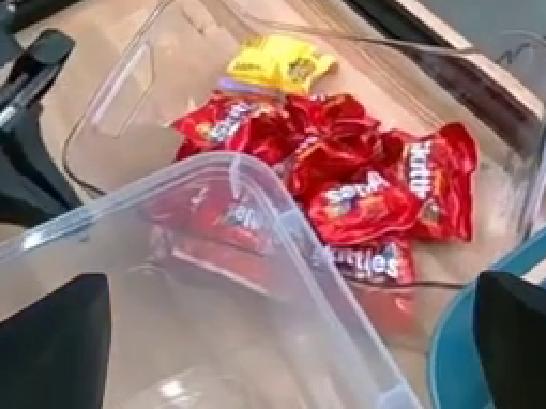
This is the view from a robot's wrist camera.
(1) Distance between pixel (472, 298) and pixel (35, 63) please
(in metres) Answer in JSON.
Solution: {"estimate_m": 0.28}
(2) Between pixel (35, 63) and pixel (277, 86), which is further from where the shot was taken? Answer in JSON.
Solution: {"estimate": "pixel (277, 86)"}
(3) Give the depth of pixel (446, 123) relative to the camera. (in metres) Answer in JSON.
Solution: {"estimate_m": 0.50}
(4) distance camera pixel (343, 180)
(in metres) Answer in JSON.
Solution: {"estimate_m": 0.45}
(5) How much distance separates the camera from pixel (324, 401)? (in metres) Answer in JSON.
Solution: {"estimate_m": 0.40}
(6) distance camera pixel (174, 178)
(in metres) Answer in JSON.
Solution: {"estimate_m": 0.32}
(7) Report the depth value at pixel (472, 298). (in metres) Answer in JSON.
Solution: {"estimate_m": 0.30}
